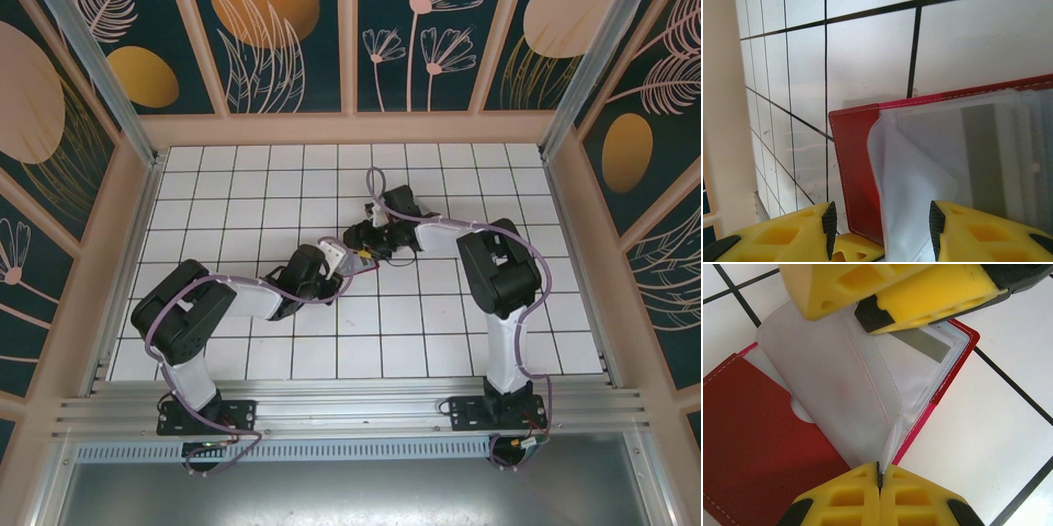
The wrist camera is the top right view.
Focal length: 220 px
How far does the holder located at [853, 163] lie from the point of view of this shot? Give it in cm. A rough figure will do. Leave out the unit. 16
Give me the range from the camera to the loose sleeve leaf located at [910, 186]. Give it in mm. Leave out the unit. 121
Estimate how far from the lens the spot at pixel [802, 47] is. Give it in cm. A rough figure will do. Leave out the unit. 22
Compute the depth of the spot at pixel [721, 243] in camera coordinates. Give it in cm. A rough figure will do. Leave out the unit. 6
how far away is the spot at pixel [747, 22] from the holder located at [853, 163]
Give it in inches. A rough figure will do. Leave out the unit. 15
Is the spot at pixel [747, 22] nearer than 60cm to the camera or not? Yes
